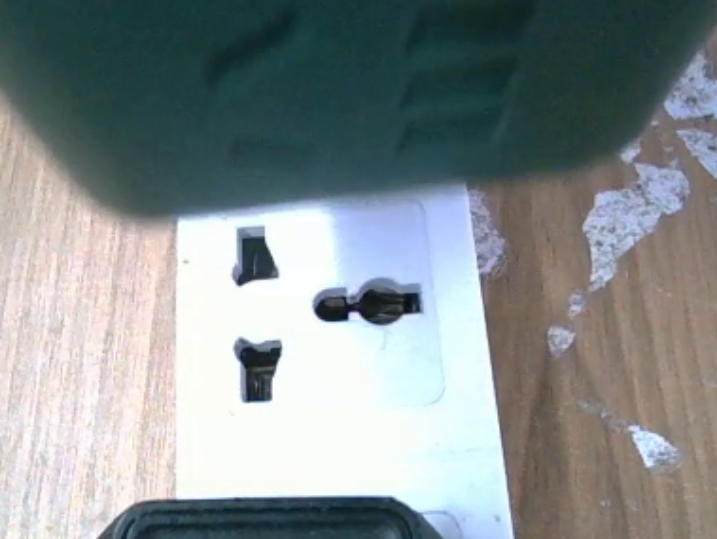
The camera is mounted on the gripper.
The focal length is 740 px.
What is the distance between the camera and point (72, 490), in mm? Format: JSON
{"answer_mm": 137}
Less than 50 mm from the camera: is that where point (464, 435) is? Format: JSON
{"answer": false}
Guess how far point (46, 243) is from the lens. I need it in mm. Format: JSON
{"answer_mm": 156}
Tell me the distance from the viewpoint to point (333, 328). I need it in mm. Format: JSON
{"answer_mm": 116}
